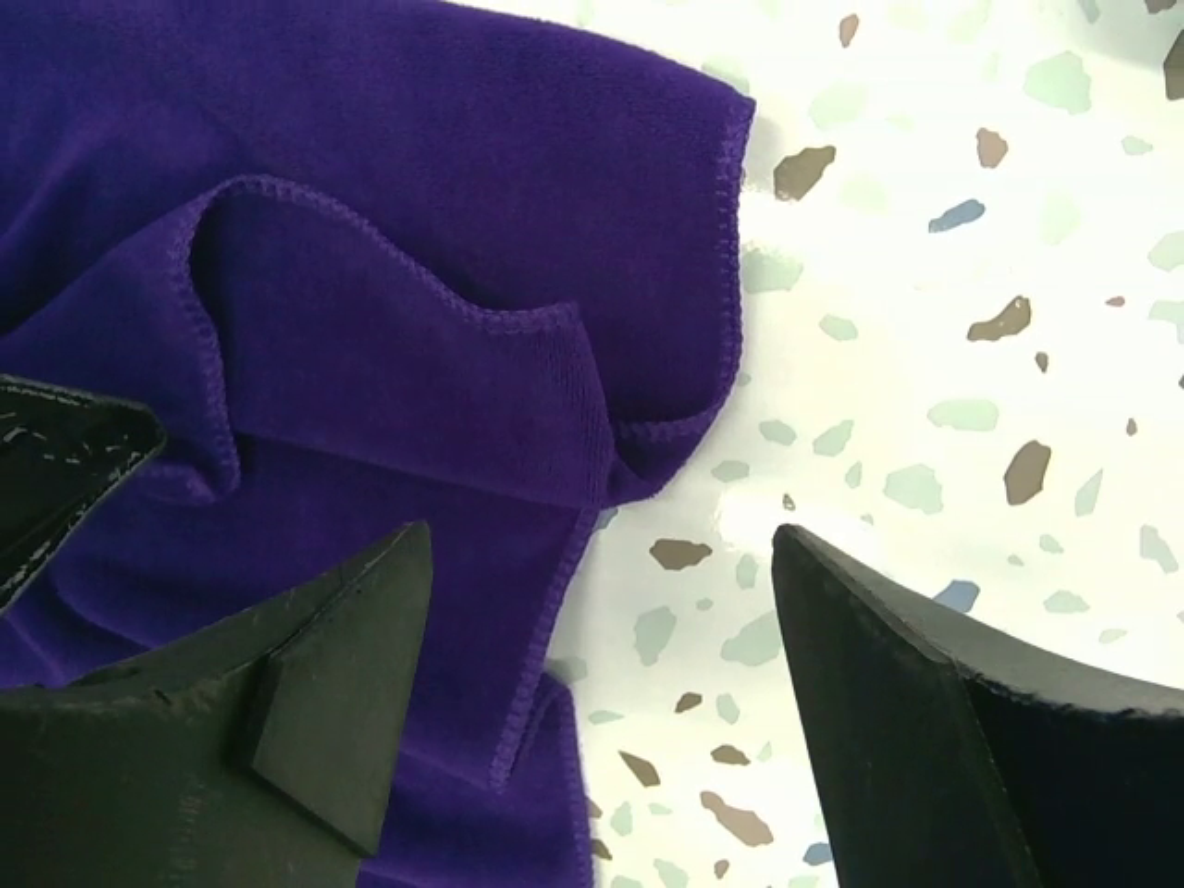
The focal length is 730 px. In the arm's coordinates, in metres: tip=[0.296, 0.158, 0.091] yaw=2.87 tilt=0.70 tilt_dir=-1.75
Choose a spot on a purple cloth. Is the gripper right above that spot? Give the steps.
Purple cloth: at (400, 254)
Going straight down, the gripper lands at: (619, 479)
Offset right in the image ≈ -0.059 m
Offset up in the image ≈ 0.062 m
Image right, in the arm's axes = (cos(yaw), sin(yaw)) = (cos(2.87), sin(2.87)) = (-0.963, 0.268)
Image up, in the arm's axes = (-sin(yaw), cos(yaw)) = (-0.268, -0.963)
Move = offset right × image right + offset up × image up = -0.059 × (-0.963, 0.268) + 0.062 × (-0.268, -0.963) = (0.040, -0.076) m
Goal = tip + move = (0.296, 0.158) + (0.040, -0.076) = (0.336, 0.082) m
Distance to move = √(0.040² + (-0.076)²) = 0.086 m
Lined up (within 0.02 m)? 0.086 ≥ 0.02, so no
